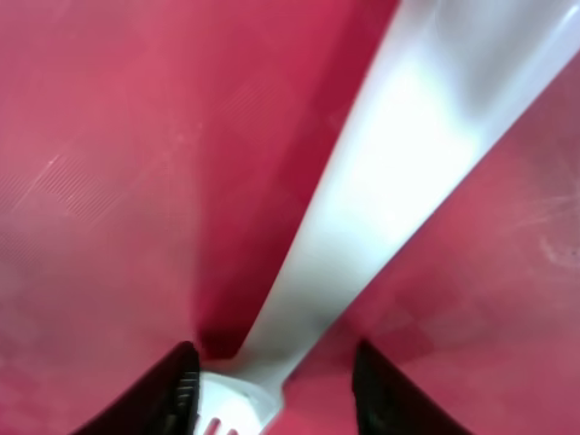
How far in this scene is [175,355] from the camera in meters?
0.081

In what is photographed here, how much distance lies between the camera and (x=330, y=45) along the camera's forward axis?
0.053 m

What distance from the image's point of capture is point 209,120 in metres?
0.063

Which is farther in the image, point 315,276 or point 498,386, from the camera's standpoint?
point 498,386

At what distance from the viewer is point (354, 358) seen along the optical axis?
9.2 centimetres

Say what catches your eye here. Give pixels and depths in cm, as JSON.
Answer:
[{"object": "white fork", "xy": [412, 181], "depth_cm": 5.9}]

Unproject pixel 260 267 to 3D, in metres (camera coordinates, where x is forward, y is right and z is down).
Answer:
(0.078, -0.006, 0.010)

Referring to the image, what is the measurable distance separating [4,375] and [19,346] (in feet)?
0.060

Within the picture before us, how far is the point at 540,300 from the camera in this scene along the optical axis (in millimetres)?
78

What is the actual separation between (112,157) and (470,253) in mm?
66

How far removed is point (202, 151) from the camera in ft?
0.216

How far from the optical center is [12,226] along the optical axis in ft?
0.257

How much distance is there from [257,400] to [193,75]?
7.9cm

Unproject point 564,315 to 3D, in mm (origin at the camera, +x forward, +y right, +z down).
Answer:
(80, 55, 20)

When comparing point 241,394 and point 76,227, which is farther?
point 241,394

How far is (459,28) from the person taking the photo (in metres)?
0.047

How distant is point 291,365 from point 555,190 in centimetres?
6.2
